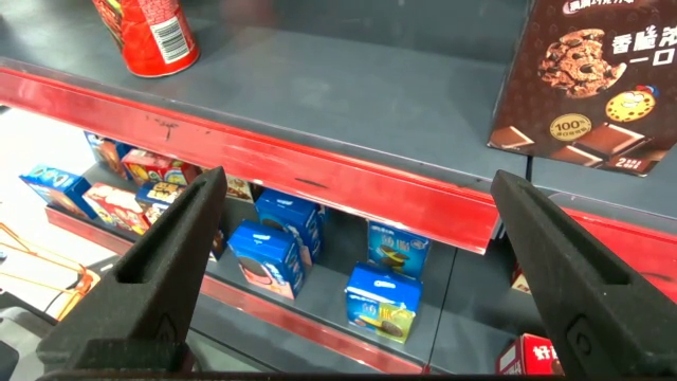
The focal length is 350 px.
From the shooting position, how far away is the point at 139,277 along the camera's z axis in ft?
0.262

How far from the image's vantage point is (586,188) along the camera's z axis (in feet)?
0.653

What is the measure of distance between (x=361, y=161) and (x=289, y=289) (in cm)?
39.4

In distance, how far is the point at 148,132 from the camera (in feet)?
1.000

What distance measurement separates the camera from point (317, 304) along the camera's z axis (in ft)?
1.925

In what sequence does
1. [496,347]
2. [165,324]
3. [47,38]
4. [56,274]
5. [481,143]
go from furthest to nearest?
[56,274], [496,347], [47,38], [481,143], [165,324]

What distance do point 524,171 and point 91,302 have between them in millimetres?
222

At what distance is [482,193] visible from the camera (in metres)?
0.213

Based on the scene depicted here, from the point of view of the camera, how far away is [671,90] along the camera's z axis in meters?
0.163

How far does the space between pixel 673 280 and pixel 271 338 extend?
0.563 meters

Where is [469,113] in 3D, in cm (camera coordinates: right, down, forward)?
(9.7, -5.7, 25.4)

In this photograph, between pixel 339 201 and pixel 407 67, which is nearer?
pixel 339 201

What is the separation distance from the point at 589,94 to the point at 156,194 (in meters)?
0.611

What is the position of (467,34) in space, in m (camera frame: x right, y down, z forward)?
(0.126, -0.151, 0.331)

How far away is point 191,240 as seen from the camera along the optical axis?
0.092m

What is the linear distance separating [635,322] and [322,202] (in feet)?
0.693

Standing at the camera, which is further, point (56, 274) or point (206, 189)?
point (56, 274)

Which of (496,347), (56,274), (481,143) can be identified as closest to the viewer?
(481,143)

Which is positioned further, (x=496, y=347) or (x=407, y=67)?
(x=496, y=347)

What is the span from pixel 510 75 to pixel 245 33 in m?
0.280

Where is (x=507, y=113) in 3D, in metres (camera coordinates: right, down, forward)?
(0.102, -0.046, 0.205)

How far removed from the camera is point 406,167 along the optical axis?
23.1 cm

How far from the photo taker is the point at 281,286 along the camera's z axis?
572mm
